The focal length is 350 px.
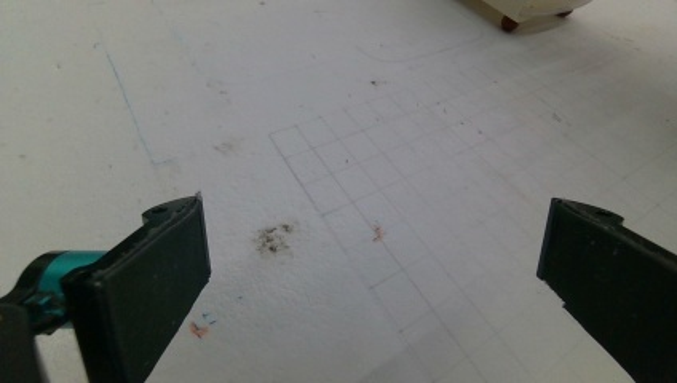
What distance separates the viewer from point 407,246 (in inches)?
7.49

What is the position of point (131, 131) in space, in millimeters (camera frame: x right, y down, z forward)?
(-134, -39, 223)

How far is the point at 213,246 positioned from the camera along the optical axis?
0.582 feet

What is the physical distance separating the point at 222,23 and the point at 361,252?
0.873ft

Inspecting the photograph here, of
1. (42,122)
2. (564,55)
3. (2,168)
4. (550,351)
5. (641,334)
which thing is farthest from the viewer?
(564,55)

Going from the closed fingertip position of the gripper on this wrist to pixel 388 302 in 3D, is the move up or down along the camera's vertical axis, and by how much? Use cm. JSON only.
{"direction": "down", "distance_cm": 4.7}

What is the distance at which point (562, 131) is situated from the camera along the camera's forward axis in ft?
0.899

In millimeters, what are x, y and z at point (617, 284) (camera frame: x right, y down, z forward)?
(59, 20, 73)

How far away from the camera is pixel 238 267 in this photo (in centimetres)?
17.2

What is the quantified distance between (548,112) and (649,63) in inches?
7.65

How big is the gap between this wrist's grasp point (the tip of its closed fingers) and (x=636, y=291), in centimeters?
6.8

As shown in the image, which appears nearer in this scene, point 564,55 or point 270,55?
point 270,55

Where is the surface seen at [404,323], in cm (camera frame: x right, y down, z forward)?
(3.1, 6.2, 16.3)

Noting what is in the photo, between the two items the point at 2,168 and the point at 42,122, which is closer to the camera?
the point at 2,168

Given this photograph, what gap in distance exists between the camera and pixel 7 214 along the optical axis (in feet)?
0.579

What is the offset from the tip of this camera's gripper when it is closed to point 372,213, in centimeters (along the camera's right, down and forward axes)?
(1.0, 0.5, 8.9)

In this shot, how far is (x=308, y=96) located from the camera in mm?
267

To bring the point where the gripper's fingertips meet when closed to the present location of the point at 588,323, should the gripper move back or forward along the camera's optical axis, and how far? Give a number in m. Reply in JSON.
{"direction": "back", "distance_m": 0.032}

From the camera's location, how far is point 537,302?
0.178m

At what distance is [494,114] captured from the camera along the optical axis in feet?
0.917

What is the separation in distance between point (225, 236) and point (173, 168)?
6.1 centimetres

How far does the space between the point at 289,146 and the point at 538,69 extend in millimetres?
266

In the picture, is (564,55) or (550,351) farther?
(564,55)

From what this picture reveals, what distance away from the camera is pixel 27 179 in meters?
0.191

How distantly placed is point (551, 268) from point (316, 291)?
105 millimetres

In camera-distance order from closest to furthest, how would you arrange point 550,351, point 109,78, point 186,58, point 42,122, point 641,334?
1. point 641,334
2. point 550,351
3. point 42,122
4. point 109,78
5. point 186,58

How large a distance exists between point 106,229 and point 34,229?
0.034m
